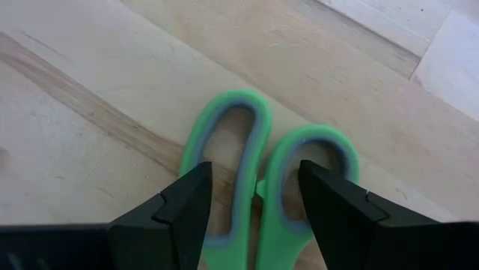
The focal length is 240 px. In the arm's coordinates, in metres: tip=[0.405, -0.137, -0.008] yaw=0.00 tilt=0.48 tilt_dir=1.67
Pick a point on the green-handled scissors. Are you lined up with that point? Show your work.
Green-handled scissors: at (285, 232)
Spot straight below the gripper: (261, 175)
Gap right in the picture ≈ 0.009 m
Gap up in the picture ≈ -0.022 m
Picture right, in the arm's axes = (cos(yaw), sin(yaw)) = (cos(0.00), sin(0.00)) = (1.000, 0.000)
Picture up, in the arm's axes = (-sin(yaw), cos(yaw)) = (0.000, 1.000)
Move = gap right × picture right + gap up × picture up = 0.009 × (1.000, 0.000) + (-0.022) × (0.000, 1.000) = (0.009, -0.022) m
Target = tip + move = (0.405, -0.137) + (0.009, -0.022) = (0.414, -0.159) m
Distance to move = √(0.009² + (-0.022)²) = 0.024 m
Lined up (within 0.02 m)? 0.024 ≥ 0.02, so no
